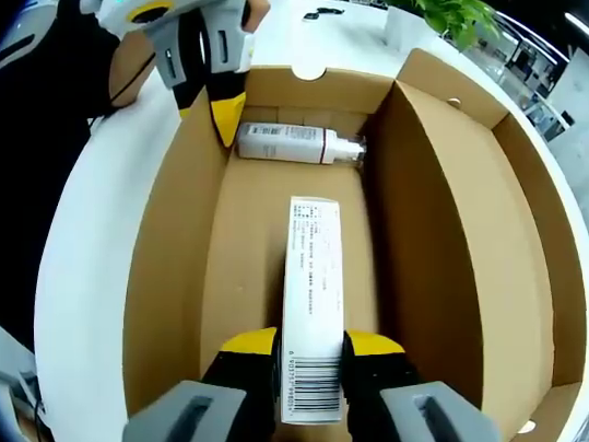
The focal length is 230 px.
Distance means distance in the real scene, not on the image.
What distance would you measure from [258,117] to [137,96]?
287mm

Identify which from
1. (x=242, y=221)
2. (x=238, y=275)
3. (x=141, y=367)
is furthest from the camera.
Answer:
(x=242, y=221)

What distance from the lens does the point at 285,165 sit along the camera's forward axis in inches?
8.55

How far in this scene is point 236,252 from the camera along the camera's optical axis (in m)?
0.17

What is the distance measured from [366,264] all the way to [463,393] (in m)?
0.12

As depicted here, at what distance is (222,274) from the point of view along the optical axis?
167 mm

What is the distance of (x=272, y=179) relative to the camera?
209 millimetres

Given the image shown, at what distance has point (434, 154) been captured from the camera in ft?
0.39

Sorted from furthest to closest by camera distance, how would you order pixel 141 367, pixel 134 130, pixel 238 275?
pixel 134 130 > pixel 238 275 > pixel 141 367

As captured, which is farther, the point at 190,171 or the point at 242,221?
the point at 242,221

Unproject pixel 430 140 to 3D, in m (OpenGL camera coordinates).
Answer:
(0.087, 0.053, -0.124)

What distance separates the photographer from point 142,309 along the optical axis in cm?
8.0

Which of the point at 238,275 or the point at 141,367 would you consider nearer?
the point at 141,367

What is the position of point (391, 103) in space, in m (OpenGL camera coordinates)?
(0.084, 0.103, -0.170)

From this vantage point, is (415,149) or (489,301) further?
(415,149)

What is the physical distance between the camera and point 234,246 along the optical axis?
0.582 ft

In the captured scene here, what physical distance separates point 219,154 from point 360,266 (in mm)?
152

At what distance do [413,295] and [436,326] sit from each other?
1.22 inches

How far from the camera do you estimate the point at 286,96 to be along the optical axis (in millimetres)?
182

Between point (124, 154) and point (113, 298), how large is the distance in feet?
0.60

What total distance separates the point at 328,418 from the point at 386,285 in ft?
0.38

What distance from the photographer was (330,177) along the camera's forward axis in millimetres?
214

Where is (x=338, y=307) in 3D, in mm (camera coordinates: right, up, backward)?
(20, -40, -99)
